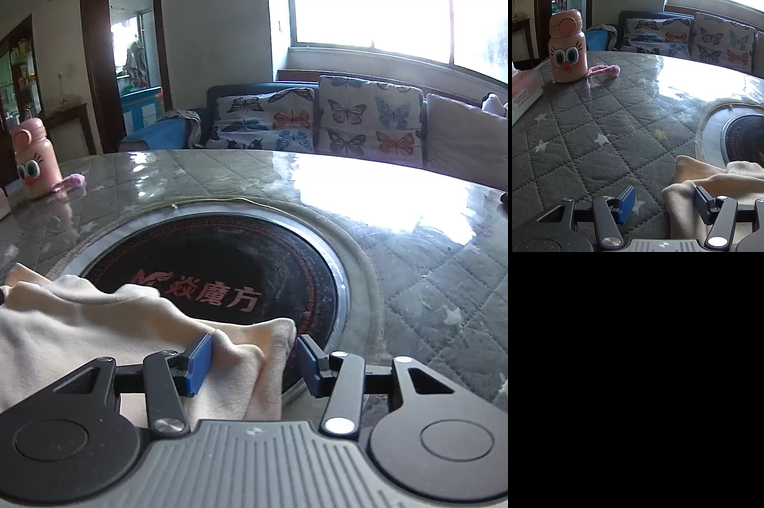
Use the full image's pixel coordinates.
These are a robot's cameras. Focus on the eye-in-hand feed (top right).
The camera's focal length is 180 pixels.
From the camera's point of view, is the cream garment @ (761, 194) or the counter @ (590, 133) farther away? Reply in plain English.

Of the counter @ (590, 133) and the cream garment @ (761, 194), the camera is farther from the counter.

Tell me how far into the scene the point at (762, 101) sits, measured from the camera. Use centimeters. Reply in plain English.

In this image, the depth of the point at (762, 101) is roughly 35.0 cm.

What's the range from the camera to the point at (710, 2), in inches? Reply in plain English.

From the viewpoint of this photo, the point at (710, 2) is 73.7 in away.

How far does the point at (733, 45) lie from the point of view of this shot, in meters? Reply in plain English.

Along the camera's viewing axis, the point at (733, 45) is 1.418 m out.

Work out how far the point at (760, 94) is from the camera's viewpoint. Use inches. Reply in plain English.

Relative to the camera, the point at (760, 94) sits at a depth of 14.9 in.

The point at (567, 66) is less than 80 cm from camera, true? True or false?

True.

